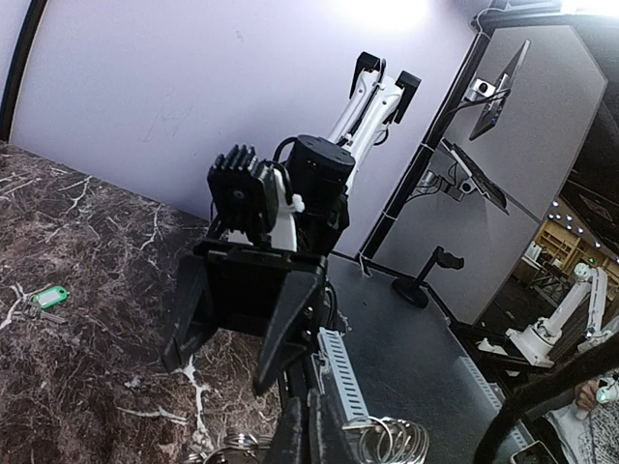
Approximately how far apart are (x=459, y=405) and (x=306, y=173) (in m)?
0.50

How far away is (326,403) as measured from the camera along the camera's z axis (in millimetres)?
84

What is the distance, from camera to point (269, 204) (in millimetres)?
190

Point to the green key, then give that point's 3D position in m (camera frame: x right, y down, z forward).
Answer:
[48, 296], at (-0.298, 0.074, 0.308)

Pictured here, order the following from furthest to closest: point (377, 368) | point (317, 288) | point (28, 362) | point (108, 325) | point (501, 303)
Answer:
1. point (501, 303)
2. point (377, 368)
3. point (108, 325)
4. point (28, 362)
5. point (317, 288)

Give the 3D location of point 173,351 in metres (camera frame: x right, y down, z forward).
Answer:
(-0.075, 0.068, 0.175)

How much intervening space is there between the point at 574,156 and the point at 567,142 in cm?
9.4

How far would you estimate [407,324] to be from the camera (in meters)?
0.69

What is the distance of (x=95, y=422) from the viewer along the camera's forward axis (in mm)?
225

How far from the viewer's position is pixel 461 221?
3.689 feet

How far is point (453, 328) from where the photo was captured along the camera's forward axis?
2.524ft

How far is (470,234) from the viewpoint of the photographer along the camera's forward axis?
1.16m

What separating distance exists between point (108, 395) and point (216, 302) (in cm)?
16.1

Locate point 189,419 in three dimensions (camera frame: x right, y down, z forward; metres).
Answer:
(-0.112, 0.185, 0.283)

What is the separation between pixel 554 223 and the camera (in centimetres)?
431.9

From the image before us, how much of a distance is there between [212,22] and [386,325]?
0.73 metres

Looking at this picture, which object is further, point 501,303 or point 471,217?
point 501,303
